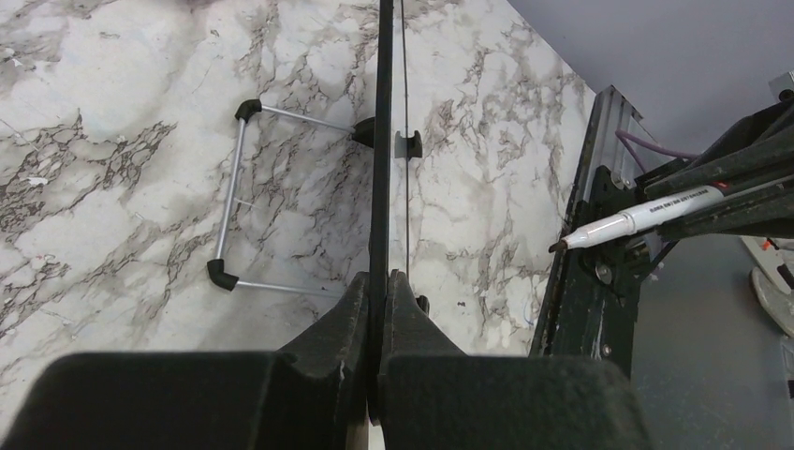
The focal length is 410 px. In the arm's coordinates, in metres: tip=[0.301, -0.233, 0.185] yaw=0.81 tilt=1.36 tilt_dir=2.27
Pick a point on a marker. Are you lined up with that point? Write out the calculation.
Marker: pixel (649, 215)
Going straight down, the gripper lands at: (273, 352)
Offset right in the picture ≈ 0.089 m
Offset up in the picture ≈ 0.024 m
Picture right, in the arm's axes = (cos(yaw), sin(yaw)) = (cos(0.81), sin(0.81)) = (0.689, 0.724)
Picture up, in the arm's axes = (-sin(yaw), cos(yaw)) = (-0.724, 0.689)
Move = offset right × picture right + offset up × picture up = 0.089 × (0.689, 0.724) + 0.024 × (-0.724, 0.689) = (0.044, 0.081) m
Target = tip + move = (0.301, -0.233) + (0.044, 0.081) = (0.345, -0.152) m
Distance to move = √(0.044² + 0.081²) = 0.092 m
Lined up (within 0.02 m)? 0.092 ≥ 0.02, so no
